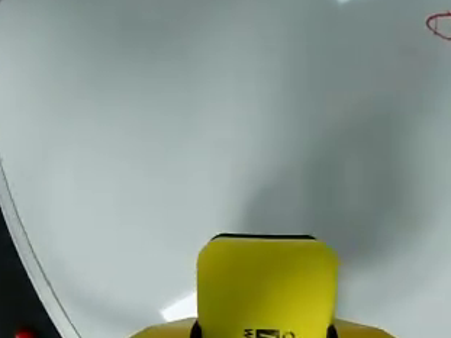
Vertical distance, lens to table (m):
0.17
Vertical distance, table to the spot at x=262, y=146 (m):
0.00
